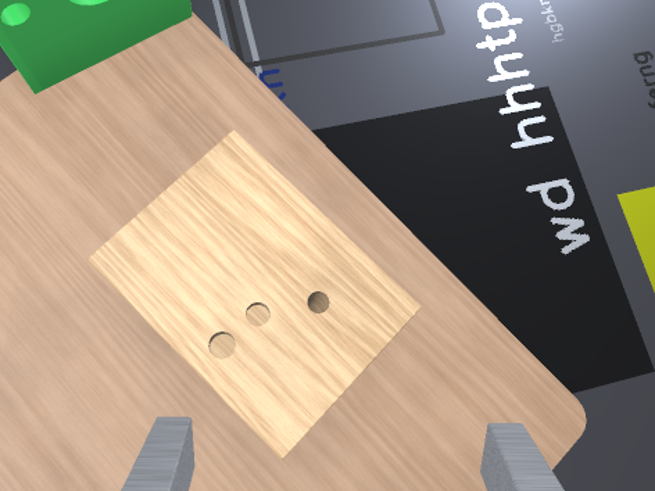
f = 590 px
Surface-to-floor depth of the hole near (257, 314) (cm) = 0.8 cm
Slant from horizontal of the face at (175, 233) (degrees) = 0°
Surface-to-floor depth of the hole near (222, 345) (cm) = 1.0 cm
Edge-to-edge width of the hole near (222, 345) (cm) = 1.1 cm
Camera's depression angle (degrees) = 74°
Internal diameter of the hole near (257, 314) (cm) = 1.0 cm
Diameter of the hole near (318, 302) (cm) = 0.9 cm
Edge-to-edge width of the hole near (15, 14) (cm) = 1.3 cm
